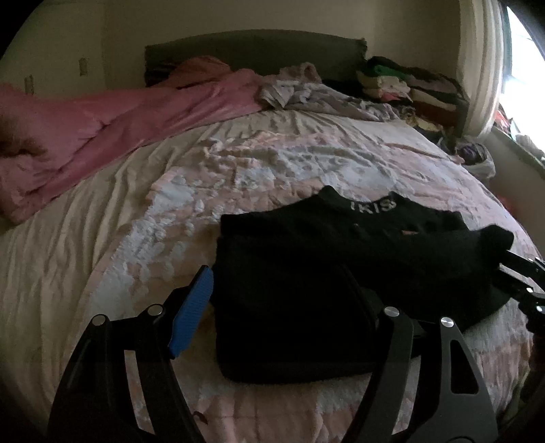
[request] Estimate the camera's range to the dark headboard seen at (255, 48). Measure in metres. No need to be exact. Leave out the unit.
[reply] 1.38
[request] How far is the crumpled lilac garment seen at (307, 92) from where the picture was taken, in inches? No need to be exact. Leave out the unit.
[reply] 35
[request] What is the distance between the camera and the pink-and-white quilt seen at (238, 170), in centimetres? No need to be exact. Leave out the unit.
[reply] 39
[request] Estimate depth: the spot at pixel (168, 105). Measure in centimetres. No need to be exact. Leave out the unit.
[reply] 63
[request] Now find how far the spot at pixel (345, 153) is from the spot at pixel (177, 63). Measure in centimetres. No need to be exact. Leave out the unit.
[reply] 180
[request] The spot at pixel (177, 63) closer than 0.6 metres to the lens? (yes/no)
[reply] no
